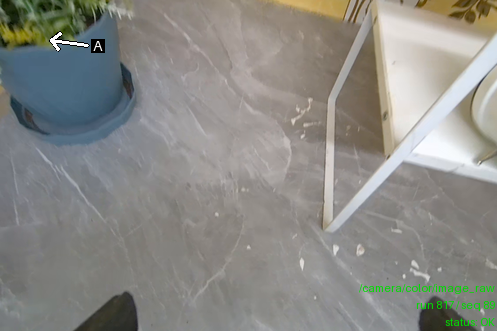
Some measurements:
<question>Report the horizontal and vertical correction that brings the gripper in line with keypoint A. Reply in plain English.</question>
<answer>Aligning the claw with keypoint A in the end effector's frame takes 0.192 meters left and 0.048 meters up.</answer>
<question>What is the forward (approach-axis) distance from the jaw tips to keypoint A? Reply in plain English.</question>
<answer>Looking down the gripper's axis, the fingertips are behind keypoint A by 0.207 meters.</answer>
